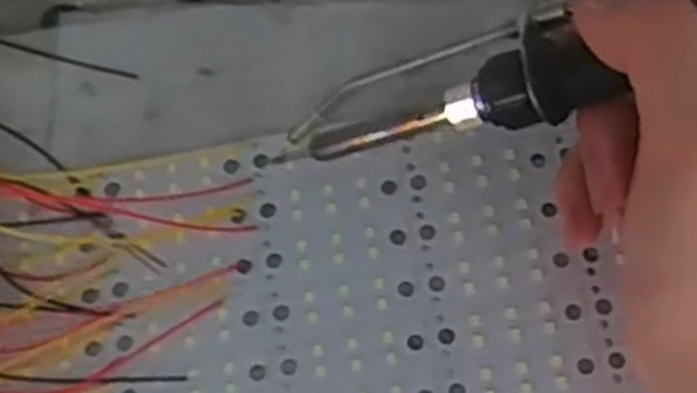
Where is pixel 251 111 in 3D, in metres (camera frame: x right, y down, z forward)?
(-0.030, -0.026, 0.314)

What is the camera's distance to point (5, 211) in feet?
1.036

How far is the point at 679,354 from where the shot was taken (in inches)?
8.45

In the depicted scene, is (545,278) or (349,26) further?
(349,26)

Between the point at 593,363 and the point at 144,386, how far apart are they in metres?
0.129

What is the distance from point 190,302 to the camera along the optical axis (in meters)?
0.295

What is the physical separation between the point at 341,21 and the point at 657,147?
13.9cm

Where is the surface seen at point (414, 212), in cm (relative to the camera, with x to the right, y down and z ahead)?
(2.0, 0.5, 29.5)

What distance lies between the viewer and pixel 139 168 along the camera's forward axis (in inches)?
12.30

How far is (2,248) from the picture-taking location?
0.310 m

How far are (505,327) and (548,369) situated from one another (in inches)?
0.67

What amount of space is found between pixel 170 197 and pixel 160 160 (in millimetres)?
14

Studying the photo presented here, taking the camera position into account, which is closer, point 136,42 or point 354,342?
point 354,342

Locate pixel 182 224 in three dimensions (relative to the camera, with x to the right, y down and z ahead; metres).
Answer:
(-0.049, 0.009, 0.304)

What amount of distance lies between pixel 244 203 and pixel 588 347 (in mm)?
111

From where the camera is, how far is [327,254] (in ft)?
0.966

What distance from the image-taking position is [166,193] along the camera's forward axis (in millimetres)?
308

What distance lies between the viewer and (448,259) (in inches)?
11.36

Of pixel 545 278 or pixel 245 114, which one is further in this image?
pixel 245 114

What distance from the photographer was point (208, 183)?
0.307 m

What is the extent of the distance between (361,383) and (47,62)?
146mm
